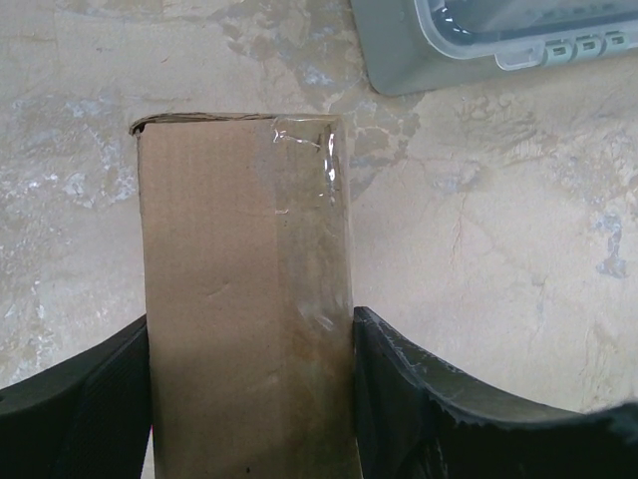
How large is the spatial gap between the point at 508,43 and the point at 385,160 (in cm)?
12.2

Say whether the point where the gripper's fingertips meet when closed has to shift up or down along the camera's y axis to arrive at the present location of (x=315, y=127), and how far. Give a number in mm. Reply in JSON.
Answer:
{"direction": "up", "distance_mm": 59}

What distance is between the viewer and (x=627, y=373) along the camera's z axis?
39.2cm

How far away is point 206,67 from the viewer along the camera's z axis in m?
0.300

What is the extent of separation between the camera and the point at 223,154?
12.1 centimetres

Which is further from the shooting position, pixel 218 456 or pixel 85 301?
pixel 85 301

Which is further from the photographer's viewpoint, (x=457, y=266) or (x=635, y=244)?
(x=635, y=244)

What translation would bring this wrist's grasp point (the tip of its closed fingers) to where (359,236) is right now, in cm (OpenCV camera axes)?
(4.9, -2.8, 18.1)

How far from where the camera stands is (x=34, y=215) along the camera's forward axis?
26.7 centimetres

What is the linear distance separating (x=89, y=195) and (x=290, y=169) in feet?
0.693

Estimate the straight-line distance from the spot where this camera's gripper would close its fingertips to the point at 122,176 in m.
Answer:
0.190

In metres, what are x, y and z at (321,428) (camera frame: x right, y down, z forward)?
(0.001, 0.055, 0.124)

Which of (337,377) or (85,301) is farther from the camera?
(85,301)

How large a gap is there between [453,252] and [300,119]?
0.252 m

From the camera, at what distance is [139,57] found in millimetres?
288

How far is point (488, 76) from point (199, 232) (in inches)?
12.33

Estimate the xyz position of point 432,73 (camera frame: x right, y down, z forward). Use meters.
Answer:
(0.070, -0.103, 0.272)

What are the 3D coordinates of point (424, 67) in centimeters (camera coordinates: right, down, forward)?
(6.1, -10.1, 25.7)

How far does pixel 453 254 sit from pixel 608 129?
188 millimetres

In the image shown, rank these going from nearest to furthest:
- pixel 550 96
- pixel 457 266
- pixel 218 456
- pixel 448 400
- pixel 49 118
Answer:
pixel 448 400 → pixel 218 456 → pixel 49 118 → pixel 457 266 → pixel 550 96

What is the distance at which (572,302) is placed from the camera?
0.379 meters

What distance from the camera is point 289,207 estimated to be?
124mm

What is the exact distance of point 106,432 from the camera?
0.084 metres

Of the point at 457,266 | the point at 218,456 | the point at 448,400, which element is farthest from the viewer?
the point at 457,266

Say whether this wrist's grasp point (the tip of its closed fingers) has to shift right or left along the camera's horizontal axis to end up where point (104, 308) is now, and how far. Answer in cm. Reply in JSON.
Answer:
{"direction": "left", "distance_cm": 12.5}

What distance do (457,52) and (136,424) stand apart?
22.3cm

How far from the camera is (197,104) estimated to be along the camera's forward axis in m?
0.298
